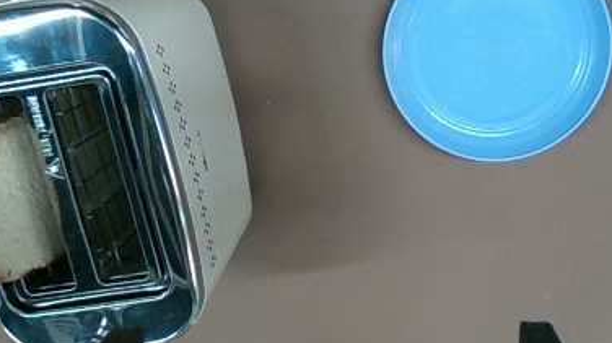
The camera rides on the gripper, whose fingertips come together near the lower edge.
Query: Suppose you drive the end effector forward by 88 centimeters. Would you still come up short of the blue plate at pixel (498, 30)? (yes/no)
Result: no
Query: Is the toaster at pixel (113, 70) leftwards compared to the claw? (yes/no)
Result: yes
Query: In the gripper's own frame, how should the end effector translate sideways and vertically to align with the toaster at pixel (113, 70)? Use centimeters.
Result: Move 15.5 centimeters left and 5.9 centimeters up.
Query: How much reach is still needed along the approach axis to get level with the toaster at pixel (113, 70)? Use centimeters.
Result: The toaster at pixel (113, 70): 23.4 centimeters.
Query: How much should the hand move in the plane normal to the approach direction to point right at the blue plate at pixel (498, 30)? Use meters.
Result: It's 0.118 meters right and 0.087 meters up.
